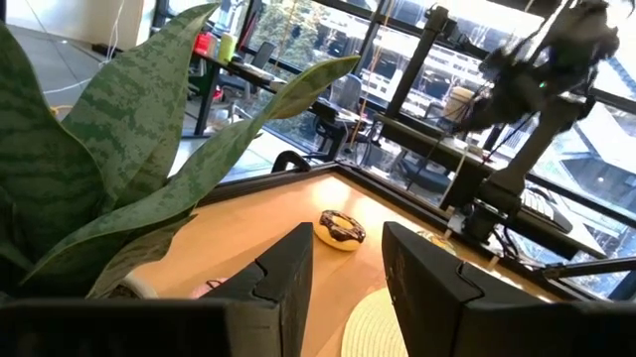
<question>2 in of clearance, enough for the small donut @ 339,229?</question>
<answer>no</answer>
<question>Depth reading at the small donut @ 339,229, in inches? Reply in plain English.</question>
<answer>The small donut @ 339,229 sits 19.3 in from the camera.</answer>
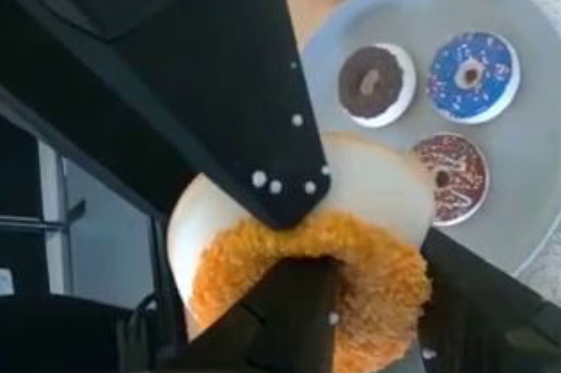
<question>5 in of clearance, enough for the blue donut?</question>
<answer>yes</answer>
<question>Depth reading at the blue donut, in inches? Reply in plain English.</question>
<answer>The blue donut sits 11.9 in from the camera.</answer>
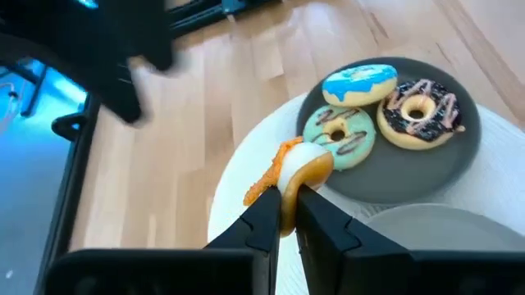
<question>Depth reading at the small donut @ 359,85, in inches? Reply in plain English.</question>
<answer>The small donut @ 359,85 sits 11.1 in from the camera.</answer>
